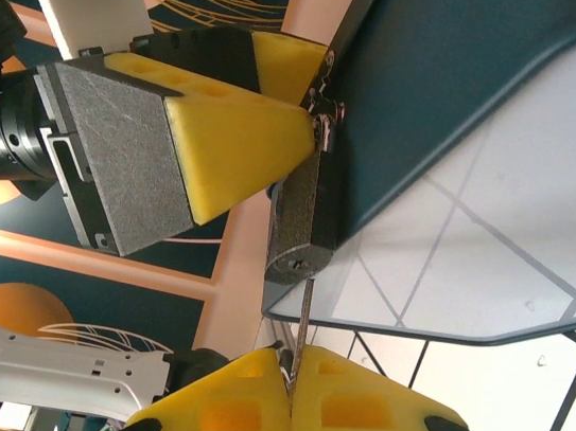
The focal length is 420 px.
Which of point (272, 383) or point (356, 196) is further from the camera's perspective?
point (356, 196)

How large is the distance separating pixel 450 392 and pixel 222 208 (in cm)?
19.4

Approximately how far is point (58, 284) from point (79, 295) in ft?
0.126

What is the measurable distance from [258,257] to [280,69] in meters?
0.557

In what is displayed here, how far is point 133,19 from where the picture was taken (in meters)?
0.180

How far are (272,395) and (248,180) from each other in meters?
0.060

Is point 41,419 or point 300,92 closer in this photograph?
point 300,92

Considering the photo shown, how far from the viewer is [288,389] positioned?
0.235 feet

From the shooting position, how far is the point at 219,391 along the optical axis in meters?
0.071

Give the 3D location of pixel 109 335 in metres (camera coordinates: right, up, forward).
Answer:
(-0.317, -0.213, 0.735)

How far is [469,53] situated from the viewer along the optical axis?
2.84 inches

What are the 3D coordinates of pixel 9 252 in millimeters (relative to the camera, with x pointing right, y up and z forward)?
(-466, -62, 684)

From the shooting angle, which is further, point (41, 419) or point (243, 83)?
point (41, 419)

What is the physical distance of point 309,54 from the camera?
0.196m

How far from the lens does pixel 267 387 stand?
0.236 feet

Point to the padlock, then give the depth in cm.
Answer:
(296,215), 10.6 cm

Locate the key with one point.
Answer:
(304, 325)

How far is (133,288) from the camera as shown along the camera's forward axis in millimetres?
723

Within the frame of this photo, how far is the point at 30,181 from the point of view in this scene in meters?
0.218
